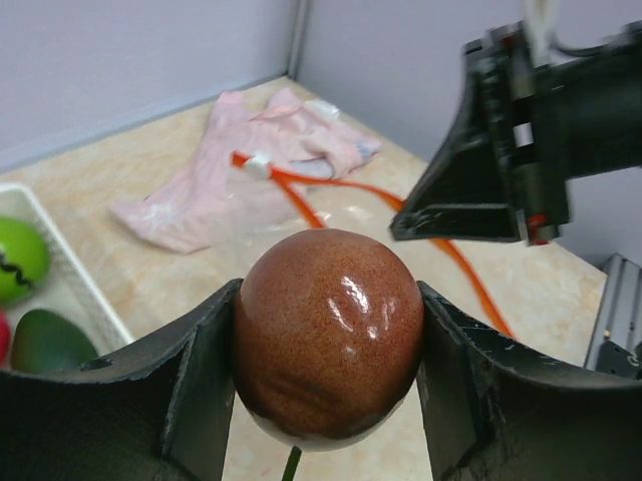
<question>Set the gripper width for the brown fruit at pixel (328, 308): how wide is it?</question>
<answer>5.2 centimeters</answer>
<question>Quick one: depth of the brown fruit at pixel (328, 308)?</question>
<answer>10.0 centimeters</answer>
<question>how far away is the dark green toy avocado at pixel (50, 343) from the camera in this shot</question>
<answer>31.2 centimeters</answer>
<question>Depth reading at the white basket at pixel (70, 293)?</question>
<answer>39.3 centimeters</answer>
